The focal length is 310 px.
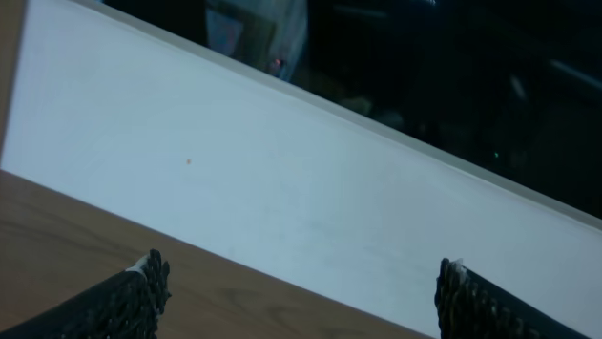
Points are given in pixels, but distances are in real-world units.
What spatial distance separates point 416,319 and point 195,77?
681mm

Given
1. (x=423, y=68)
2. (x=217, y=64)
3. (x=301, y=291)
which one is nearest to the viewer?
(x=217, y=64)

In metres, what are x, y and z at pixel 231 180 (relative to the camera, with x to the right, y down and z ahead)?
(-0.139, 0.023, 0.623)

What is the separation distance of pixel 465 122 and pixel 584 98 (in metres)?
0.24

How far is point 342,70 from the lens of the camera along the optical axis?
2.026 ft

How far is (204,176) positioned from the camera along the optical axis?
24.53 inches

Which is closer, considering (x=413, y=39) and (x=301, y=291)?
(x=413, y=39)

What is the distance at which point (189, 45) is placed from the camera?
1.880 ft

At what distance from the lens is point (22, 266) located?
441 mm

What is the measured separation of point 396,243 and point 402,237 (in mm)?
18

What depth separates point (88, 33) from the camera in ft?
1.88

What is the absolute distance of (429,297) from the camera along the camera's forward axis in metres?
0.66

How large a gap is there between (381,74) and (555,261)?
52.9cm

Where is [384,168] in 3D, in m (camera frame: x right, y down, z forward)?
(0.162, -0.002, 0.597)

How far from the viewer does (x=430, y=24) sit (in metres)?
0.59

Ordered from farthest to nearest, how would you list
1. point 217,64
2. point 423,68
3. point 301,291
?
point 301,291
point 423,68
point 217,64

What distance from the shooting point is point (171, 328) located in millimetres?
444

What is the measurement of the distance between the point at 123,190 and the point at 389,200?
0.54 meters

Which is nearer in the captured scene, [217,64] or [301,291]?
[217,64]

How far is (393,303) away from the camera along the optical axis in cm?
66.6

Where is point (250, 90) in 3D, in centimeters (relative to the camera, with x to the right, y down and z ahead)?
(-9.4, -14.8, 58.1)

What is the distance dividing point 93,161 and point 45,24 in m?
0.26
